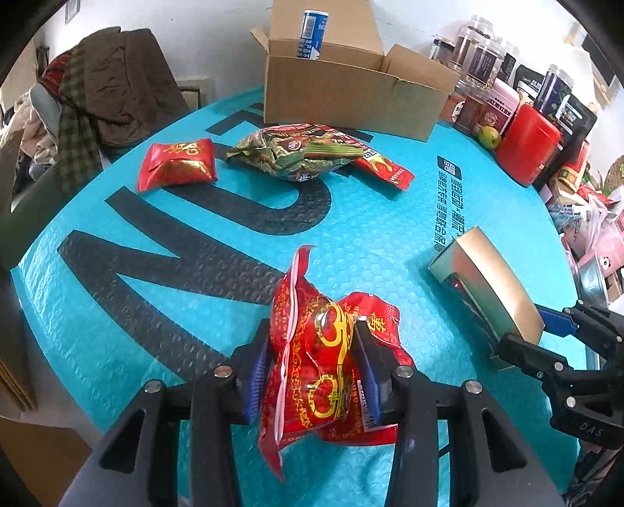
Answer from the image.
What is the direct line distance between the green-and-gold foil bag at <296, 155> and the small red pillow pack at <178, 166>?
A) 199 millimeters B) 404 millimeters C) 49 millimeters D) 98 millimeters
D) 98 millimeters
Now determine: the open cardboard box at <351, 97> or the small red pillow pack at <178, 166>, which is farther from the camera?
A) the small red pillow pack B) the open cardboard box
B) the open cardboard box
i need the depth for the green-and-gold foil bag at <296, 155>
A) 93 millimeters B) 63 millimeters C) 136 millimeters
C) 136 millimeters
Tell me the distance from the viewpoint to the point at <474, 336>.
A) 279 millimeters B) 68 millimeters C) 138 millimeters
C) 138 millimeters
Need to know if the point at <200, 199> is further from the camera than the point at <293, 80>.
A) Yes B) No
B) No
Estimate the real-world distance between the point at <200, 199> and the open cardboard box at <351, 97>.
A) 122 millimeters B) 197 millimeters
B) 197 millimeters
